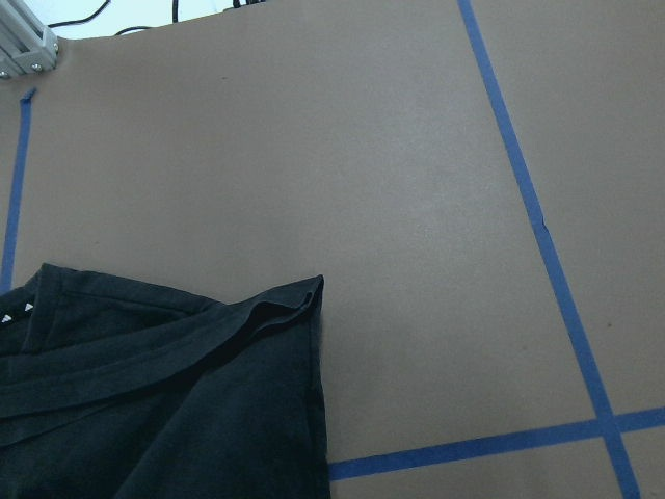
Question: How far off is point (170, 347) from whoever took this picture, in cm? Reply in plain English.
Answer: Along the camera's viewing axis, point (170, 347) is 33.1cm out.

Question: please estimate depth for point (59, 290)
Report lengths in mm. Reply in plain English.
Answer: Point (59, 290) appears at a camera distance of 359mm.

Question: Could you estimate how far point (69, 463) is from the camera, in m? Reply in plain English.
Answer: The distance from the camera to point (69, 463) is 0.309m.

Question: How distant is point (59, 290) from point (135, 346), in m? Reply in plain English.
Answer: distance from point (135, 346) to point (59, 290) is roughly 0.080m

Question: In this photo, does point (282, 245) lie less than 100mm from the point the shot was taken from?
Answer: No

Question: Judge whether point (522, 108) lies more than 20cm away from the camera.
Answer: Yes

